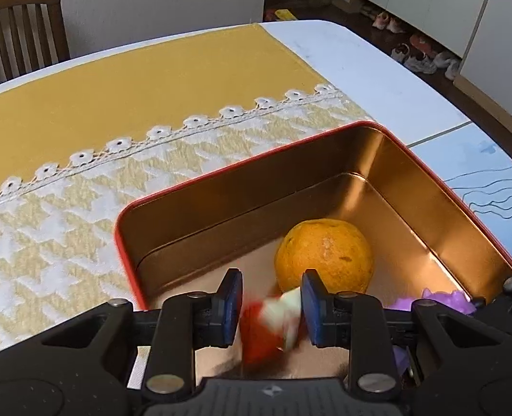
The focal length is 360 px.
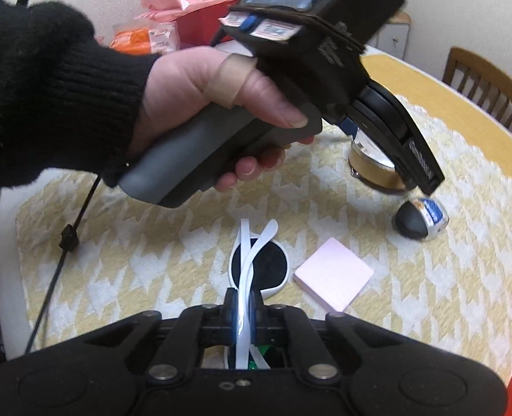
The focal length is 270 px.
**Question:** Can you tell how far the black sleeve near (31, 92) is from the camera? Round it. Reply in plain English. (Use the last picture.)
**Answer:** It's about 9 cm away.

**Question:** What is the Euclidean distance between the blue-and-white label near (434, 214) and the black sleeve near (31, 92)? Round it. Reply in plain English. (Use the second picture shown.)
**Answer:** Somewhere around 29 cm.

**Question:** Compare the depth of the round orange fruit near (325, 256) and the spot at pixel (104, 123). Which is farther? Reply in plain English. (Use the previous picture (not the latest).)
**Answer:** That's the spot at pixel (104, 123).

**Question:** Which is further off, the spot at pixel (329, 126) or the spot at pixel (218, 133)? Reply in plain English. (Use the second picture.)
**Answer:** I think the spot at pixel (329, 126).

